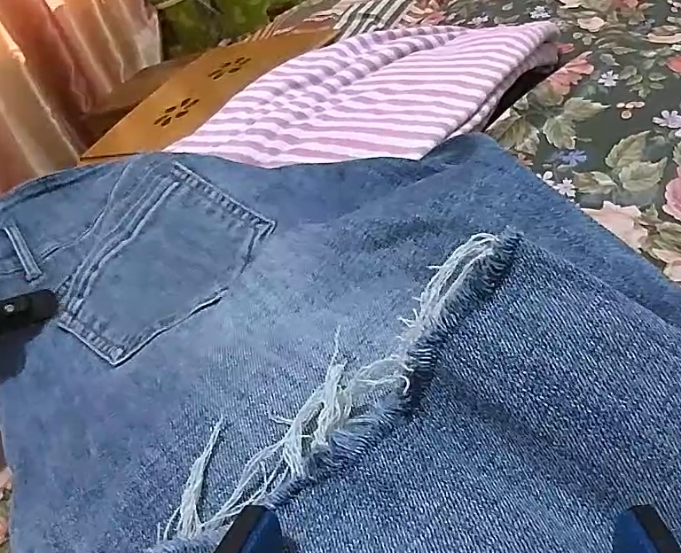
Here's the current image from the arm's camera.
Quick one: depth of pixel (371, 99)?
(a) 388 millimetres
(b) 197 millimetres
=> (a) 388 millimetres
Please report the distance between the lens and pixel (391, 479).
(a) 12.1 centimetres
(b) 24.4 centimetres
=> (a) 12.1 centimetres
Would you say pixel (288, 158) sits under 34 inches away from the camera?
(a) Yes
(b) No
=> (a) Yes
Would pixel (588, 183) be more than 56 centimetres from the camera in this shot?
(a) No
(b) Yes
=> (a) No
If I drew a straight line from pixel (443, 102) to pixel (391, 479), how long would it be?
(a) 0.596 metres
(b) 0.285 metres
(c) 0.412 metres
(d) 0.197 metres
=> (b) 0.285 metres
